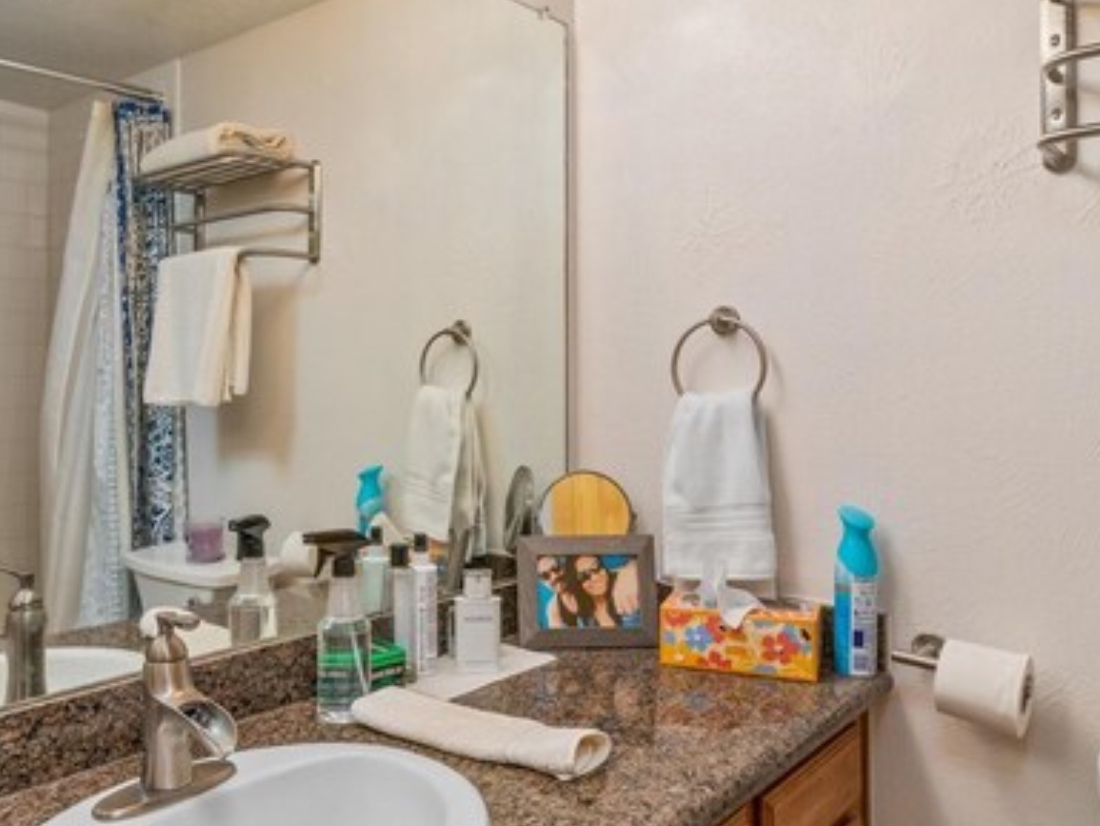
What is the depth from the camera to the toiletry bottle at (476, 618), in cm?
146.1
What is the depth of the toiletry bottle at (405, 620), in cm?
141.5
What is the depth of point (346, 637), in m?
1.27
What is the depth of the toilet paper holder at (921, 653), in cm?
141.8
